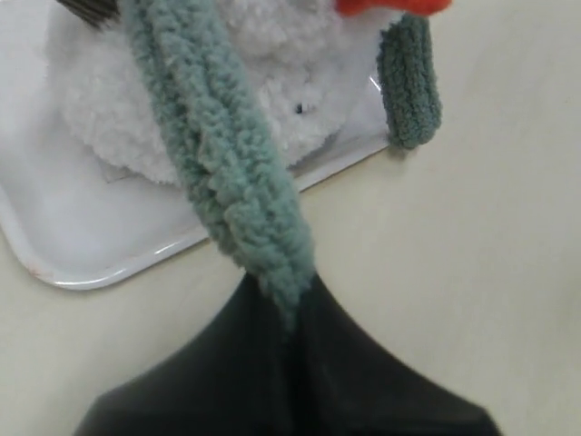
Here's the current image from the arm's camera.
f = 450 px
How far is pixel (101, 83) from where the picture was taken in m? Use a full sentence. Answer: The image puts pixel (101, 83) at a depth of 0.18 m.
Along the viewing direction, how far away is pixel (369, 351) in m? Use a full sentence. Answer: Pixel (369, 351) lies at roughly 0.08 m from the camera.
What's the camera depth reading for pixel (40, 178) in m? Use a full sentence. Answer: Along the camera's viewing axis, pixel (40, 178) is 0.22 m out.
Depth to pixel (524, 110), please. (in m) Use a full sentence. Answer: In camera coordinates, pixel (524, 110) has a depth of 0.35 m.
